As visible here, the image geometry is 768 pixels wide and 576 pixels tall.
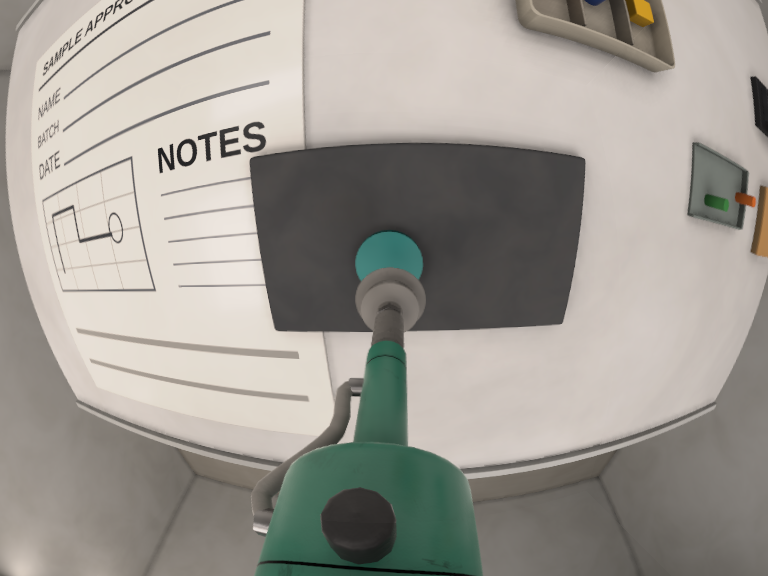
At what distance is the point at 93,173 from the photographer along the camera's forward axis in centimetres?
23.4

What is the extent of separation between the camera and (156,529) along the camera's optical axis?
1.21 m

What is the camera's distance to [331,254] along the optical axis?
0.25m

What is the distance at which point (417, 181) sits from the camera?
8.95 inches

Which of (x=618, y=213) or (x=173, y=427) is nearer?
(x=618, y=213)

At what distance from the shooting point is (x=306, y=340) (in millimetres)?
305

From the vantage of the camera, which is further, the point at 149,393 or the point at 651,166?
the point at 149,393

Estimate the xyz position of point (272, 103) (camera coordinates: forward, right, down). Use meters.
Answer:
(0.215, -0.097, -0.161)

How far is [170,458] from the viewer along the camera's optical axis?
1631mm

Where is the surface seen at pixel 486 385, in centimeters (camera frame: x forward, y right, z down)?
(32.4, 12.0, 11.4)

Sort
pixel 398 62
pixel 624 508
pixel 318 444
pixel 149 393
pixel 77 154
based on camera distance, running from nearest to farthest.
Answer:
pixel 318 444
pixel 398 62
pixel 77 154
pixel 149 393
pixel 624 508

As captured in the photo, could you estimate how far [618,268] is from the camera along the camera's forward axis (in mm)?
260

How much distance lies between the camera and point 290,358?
0.32m

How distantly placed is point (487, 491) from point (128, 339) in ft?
7.35

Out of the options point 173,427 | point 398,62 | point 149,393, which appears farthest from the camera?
point 173,427

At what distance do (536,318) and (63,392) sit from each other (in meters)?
2.00

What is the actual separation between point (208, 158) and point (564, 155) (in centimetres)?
32.7

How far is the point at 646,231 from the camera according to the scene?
0.24 meters

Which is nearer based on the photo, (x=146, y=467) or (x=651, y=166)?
(x=651, y=166)

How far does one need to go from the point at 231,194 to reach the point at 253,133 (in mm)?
61

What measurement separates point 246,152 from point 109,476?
2.16m

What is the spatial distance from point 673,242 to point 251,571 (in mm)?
2481

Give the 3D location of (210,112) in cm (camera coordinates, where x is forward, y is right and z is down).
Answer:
(21.6, -16.4, -16.6)
